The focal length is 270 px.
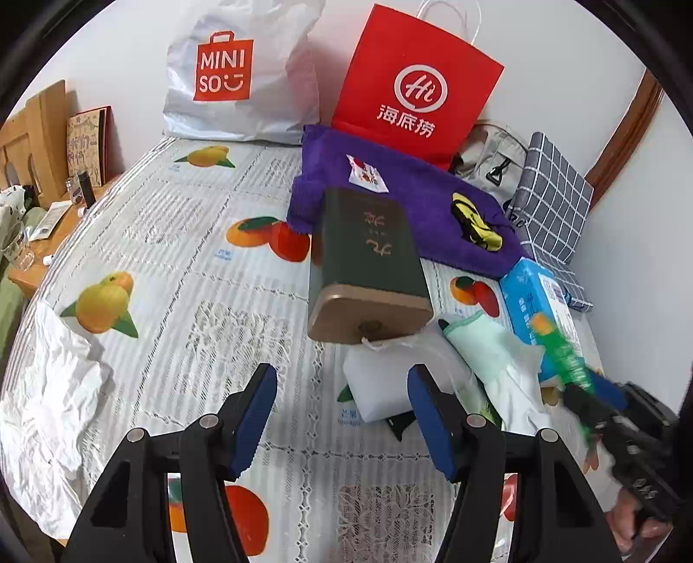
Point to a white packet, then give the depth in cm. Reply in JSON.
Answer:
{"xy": [381, 381], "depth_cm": 16.6}

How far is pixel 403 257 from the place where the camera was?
192 mm

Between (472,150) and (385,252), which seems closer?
(385,252)

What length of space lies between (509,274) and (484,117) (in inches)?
15.17

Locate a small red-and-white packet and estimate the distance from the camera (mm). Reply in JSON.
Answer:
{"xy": [368, 173], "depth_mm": 346}

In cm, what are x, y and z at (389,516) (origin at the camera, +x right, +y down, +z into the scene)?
(3.3, 15.3, 14.1)

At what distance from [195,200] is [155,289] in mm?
119

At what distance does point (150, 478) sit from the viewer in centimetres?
4.8

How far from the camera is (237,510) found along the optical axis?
0.118 m

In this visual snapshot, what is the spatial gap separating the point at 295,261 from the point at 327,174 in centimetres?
12.2

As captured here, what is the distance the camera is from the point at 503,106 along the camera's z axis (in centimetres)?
38.1

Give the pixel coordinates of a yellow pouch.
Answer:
(476,221)

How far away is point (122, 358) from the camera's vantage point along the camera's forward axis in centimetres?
14.2

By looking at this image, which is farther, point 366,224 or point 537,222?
point 537,222

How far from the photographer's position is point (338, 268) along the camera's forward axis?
0.550 feet

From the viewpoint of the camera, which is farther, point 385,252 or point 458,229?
point 458,229

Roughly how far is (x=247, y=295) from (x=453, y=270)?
0.783ft

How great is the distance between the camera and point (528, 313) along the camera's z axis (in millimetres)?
264

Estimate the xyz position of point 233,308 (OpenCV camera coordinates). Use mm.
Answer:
(-85, 6, 195)

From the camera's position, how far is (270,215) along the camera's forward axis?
261 mm
